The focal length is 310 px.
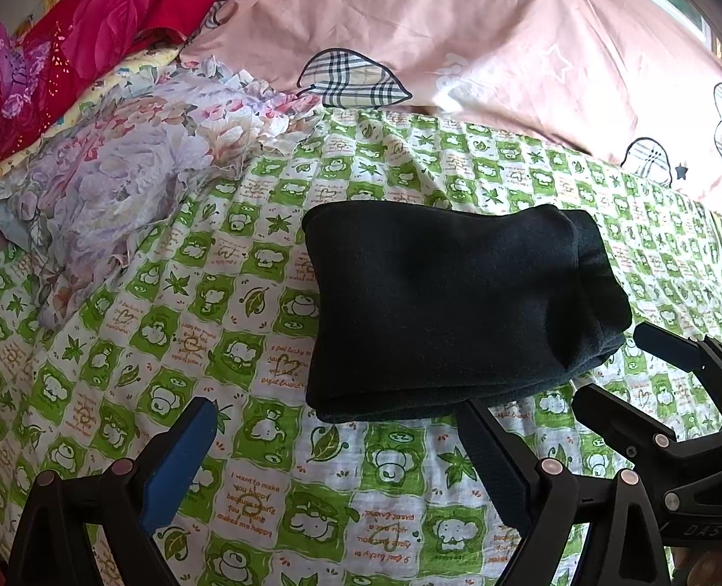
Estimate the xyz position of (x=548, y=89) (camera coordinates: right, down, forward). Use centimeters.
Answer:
(28.0, -30.0, 32.8)

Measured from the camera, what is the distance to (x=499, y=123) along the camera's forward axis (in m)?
0.39

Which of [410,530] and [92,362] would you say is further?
[92,362]

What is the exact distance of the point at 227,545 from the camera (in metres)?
0.12

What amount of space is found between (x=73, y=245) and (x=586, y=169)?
0.66m

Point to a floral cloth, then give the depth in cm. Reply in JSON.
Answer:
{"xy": [128, 174], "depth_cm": 25.0}

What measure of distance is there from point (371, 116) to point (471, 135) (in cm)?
14.7

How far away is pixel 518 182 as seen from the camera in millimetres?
343

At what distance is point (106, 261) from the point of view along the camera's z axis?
23.0 centimetres

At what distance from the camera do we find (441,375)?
0.15 meters

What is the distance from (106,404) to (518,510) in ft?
0.85

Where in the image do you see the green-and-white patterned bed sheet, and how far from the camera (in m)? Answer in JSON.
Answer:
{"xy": [251, 510], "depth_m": 0.140}

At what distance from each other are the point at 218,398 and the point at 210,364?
31 millimetres

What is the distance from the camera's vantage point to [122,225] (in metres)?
0.24

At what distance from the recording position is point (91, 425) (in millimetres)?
156

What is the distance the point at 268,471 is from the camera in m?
0.16

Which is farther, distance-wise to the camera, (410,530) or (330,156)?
(330,156)

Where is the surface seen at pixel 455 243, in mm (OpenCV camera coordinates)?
(63, -33, 200)

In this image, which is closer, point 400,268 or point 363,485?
point 363,485
